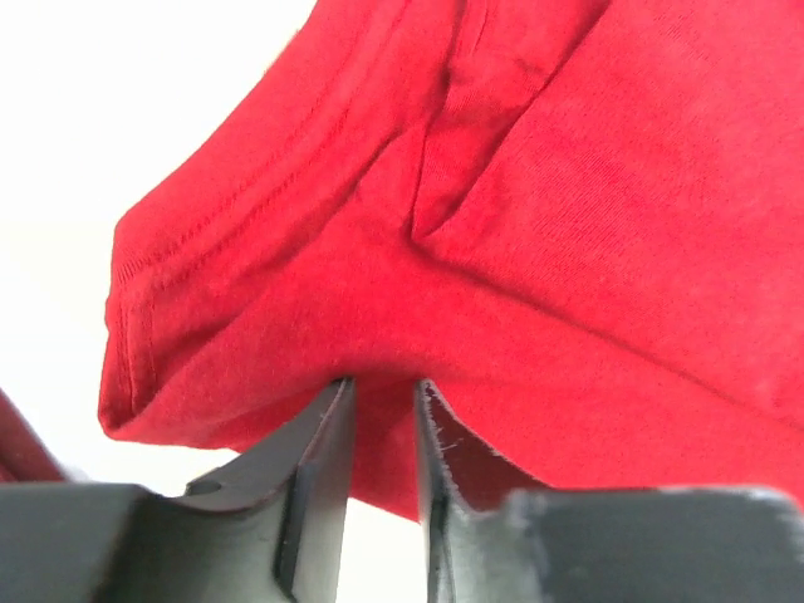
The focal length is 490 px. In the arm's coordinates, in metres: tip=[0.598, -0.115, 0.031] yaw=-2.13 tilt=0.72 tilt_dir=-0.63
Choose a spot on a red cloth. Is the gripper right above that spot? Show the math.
Red cloth: pixel (529, 204)
Where the gripper would land: (382, 382)
Gap right in the picture ≈ 0.043 m
Gap up in the picture ≈ 0.054 m
Picture right, in the arm's axes = (cos(yaw), sin(yaw)) = (cos(-2.13), sin(-2.13)) = (-0.531, -0.848)
Picture up, in the arm's axes = (-sin(yaw), cos(yaw)) = (0.848, -0.531)
Move = gap right × picture right + gap up × picture up = 0.043 × (-0.531, -0.848) + 0.054 × (0.848, -0.531) = (0.023, -0.065) m
Goal = tip + move = (0.598, -0.115) + (0.023, -0.065) = (0.621, -0.180) m
Distance to move = √(0.023² + (-0.065)²) = 0.069 m
Lined up (within 0.02 m)? 0.069 ≥ 0.02, so no
